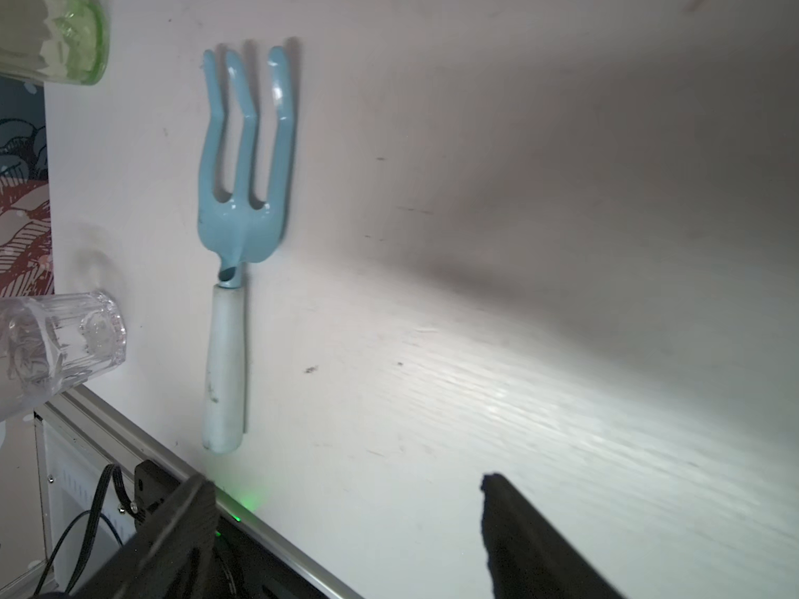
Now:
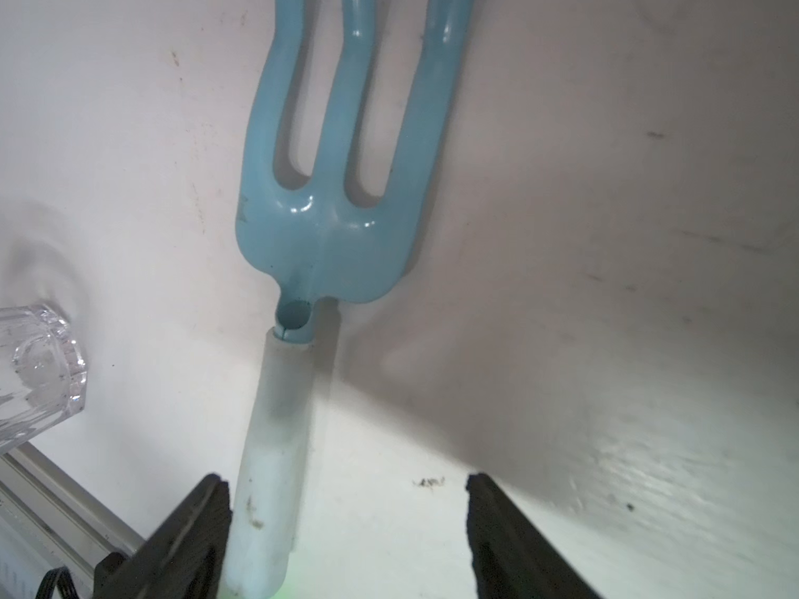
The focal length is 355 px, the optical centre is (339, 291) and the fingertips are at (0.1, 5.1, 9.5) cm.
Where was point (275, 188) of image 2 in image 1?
[215, 202]
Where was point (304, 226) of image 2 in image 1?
[230, 222]
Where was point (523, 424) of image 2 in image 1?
[348, 325]
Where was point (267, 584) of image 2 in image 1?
[226, 440]
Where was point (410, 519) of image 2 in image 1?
[304, 396]
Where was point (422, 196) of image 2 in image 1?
[282, 199]
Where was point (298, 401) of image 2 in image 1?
[234, 324]
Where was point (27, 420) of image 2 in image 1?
[87, 365]
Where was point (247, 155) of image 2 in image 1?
[200, 184]
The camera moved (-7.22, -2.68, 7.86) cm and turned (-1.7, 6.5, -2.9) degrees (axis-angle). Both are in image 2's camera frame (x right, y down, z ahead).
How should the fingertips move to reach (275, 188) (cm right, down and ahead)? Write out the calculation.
In image 1: (215, 202)
Lens distortion: small
Without the rotation = (215, 202) rotated by (1.7, -6.5, 2.9) degrees = (172, 179)
Shift in x = 172 - 275 = -103 px
Pixels from centre = 172 - 339 = -167 px
Depth = (focal length · move right - pixels from centre · move ahead) / shift = (355 · (-7.22) - (-167) · 7.86) / (-103) = (-2563.1 - (-1312.62)) / (-103) = -1250.48 / (-103) = 12.1 cm
Right of the camera ≈ -2.2 cm
Down from the camera ≈ -3.3 cm
Offset = (right, down, depth) - fingertips = (-2.2, -3.3, 12.1) - (0.1, 5.1, 9.5) = (-2.3, -8.4, 2.6) cm
Between the fingers? no
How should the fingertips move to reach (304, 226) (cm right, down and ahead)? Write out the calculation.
In image 1: (230, 222)
Lens distortion: small
Without the rotation = (230, 222) rotated by (1.7, -6.5, 2.9) degrees = (187, 201)
Shift in x = 187 - 304 = -117 px
Pixels from centre = 187 - 339 = -152 px
Depth = (focal length · move right - pixels from centre · move ahead) / shift = (355 · (-7.22) - (-152) · 7.86) / (-117) = (-2563.1 - (-1194.72)) / (-117) = -1368.38 / (-117) = 11.7 cm
Right of the camera = (x - centre x) · depth / focal length = (304 - 339) · 11.7 / 355 = -1.2 cm
Down from the camera = (y - centre y) · depth / focal length = (226 - 291) · 11.7 / 355 = -2.1 cm
Offset = (right, down, depth) - fingertips = (-1.2, -2.1, 11.7) - (0.1, 5.1, 9.5) = (-1.3, -7.2, 2.2) cm
Between the fingers? no
